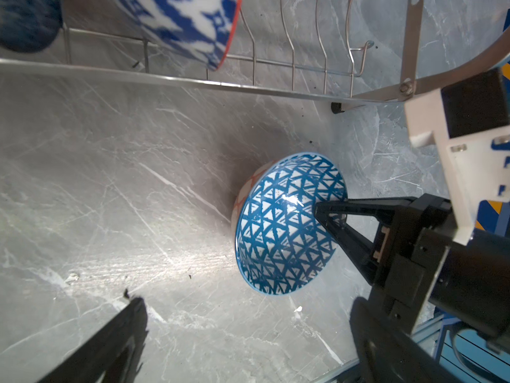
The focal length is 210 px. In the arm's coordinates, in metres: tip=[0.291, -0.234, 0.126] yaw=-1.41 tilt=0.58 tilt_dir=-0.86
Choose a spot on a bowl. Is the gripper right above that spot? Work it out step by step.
Bowl: at (279, 238)
Going straight down, the gripper lands at: (185, 228)
Gap right in the image ≈ 0.089 m
Gap up in the image ≈ -0.019 m
Image right, in the arm's axes = (cos(yaw), sin(yaw)) = (cos(-1.41), sin(-1.41)) = (0.160, -0.987)
Image up, in the arm's axes = (-sin(yaw), cos(yaw)) = (0.987, 0.160)
Move = gap right * image right + gap up * image up = 0.089 * (0.160, -0.987) + (-0.019) * (0.987, 0.160) = (-0.005, -0.091) m
Goal = tip + move = (0.291, -0.234) + (-0.005, -0.091) = (0.286, -0.325) m
Distance to move = sqrt((-0.005)^2 + (-0.091)^2) = 0.091 m
Lined up (within 0.02 m)? 0.091 >= 0.02, so no
